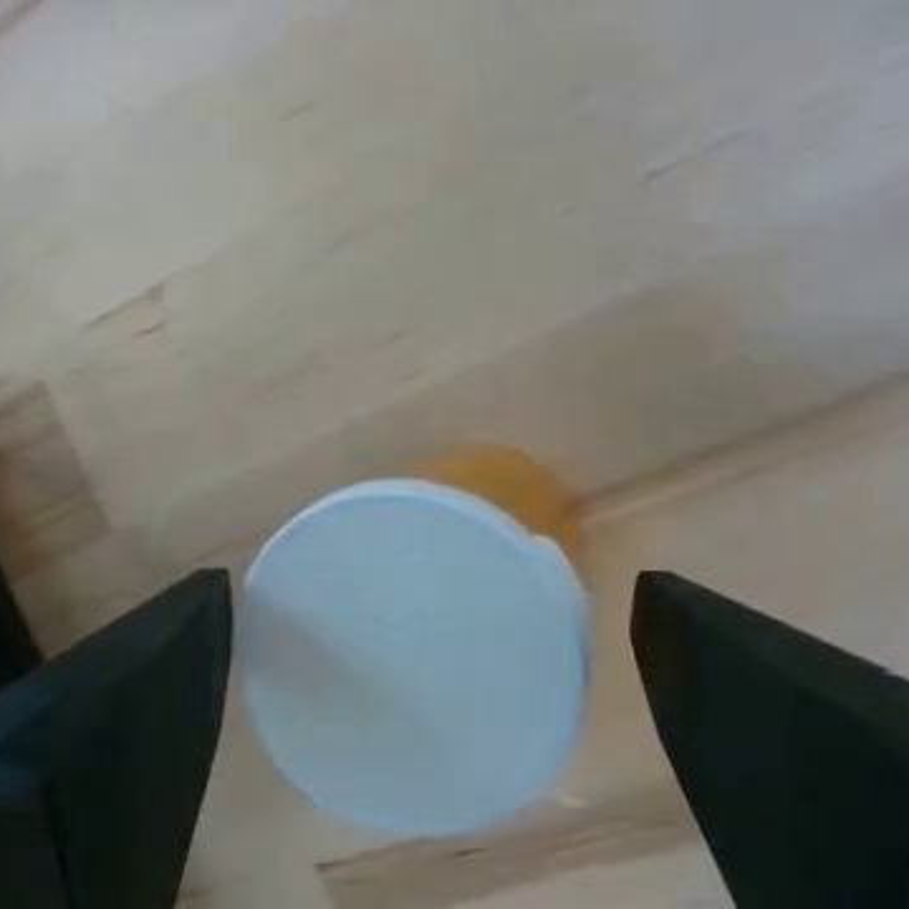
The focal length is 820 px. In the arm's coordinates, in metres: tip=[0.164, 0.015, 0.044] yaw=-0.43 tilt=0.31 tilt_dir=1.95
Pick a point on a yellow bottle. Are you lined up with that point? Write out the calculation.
Yellow bottle: at (415, 650)
Where the gripper would land: (436, 604)
Gap right in the picture ≈ -0.001 m
Gap up in the picture ≈ -0.003 m
Picture right, in the arm's axes = (cos(yaw), sin(yaw)) = (cos(-0.43), sin(-0.43)) = (0.909, -0.417)
Picture up, in the arm's axes = (-sin(yaw), cos(yaw)) = (0.417, 0.909)
Move = gap right × picture right + gap up × picture up = -0.001 × (0.909, -0.417) + (-0.003) × (0.417, 0.909) = (-0.002, -0.002) m
Target = tip + move = (0.164, 0.015) + (-0.002, -0.002) = (0.162, 0.013) m
Distance to move = √((-0.002)² + (-0.002)²) = 0.003 m
Lined up (within 0.02 m)? 0.003 < 0.02, so yes
